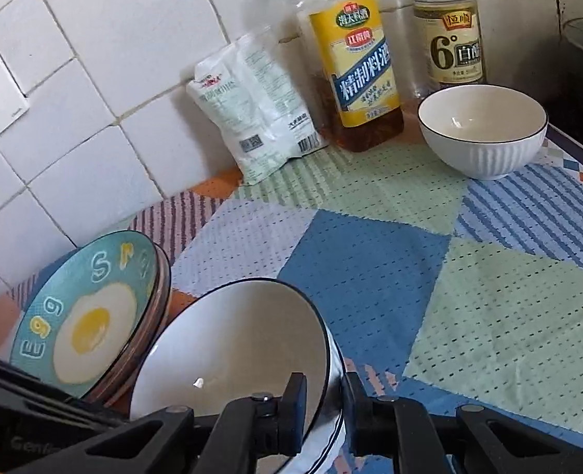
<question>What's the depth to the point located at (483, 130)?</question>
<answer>It's 32.4 cm away.</answer>
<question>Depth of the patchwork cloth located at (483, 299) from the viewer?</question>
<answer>Looks like 23.0 cm.</answer>
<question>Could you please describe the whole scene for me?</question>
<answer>A table or counter is covered with a patchwork of blue, green and striped patterns, with pale tiles behind it. White bowls, a decorated plate or dish, a white packet, a bottle of dark liquid with a yellow label and a jar are arranged on it. Black gripper parts can be seen along the bottom of the view.</answer>
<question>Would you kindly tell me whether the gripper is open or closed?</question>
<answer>The gripper looks open, with a gap between its black fingers.</answer>
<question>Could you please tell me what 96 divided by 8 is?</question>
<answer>It is 12.</answer>
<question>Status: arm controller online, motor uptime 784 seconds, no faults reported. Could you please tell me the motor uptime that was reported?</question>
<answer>The reported motor uptime is 784 seconds.</answer>
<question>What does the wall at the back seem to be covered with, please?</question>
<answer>It seems to be covered with pale ceramic tiles.</answer>
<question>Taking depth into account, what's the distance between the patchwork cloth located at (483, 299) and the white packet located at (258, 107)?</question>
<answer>Best guess: 27.3 cm.</answer>
